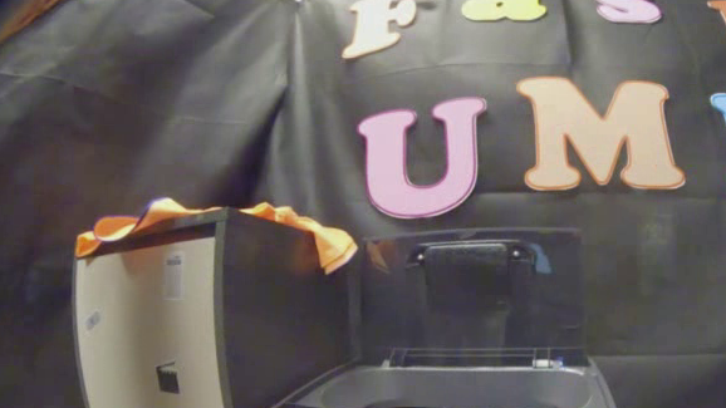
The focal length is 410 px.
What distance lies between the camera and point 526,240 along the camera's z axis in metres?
0.55

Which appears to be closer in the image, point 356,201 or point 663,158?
point 663,158

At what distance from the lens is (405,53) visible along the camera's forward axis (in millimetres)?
993

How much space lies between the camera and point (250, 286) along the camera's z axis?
430 mm

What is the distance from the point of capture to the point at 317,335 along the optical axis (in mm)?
554

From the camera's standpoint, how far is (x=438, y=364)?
56.3 cm

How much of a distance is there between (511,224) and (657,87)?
477 millimetres

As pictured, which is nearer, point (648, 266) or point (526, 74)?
point (648, 266)

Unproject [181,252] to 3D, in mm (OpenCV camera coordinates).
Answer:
(-199, 44, 415)

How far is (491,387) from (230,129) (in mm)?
867

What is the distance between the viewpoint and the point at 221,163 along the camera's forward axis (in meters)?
0.95

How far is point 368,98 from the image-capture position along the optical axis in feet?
3.25

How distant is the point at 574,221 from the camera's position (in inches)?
27.66

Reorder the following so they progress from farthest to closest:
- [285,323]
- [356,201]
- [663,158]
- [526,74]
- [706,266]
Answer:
[356,201] > [526,74] > [663,158] > [706,266] > [285,323]

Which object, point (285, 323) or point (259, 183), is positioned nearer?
point (285, 323)

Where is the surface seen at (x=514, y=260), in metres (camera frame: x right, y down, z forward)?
(0.213, 0.089, 0.549)

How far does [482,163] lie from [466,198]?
0.09m

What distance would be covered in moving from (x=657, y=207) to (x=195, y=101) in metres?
1.05

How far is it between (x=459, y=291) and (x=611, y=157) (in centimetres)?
43.4

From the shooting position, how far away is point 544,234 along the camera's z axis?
54.0 cm

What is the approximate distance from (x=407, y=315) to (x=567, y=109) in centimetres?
55.6

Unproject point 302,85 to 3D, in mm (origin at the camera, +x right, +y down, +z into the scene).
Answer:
(-187, -373, 1088)

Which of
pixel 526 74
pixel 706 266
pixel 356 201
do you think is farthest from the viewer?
pixel 356 201
